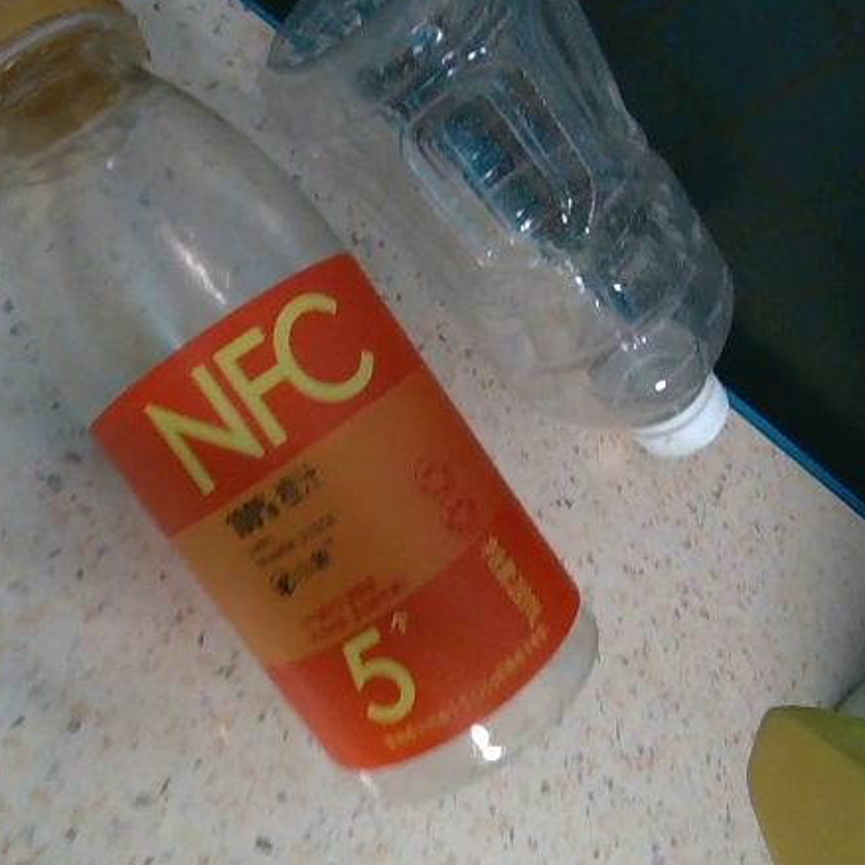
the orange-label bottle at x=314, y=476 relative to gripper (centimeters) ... 0.8 to the left; 1.7 up; 3.6 forward
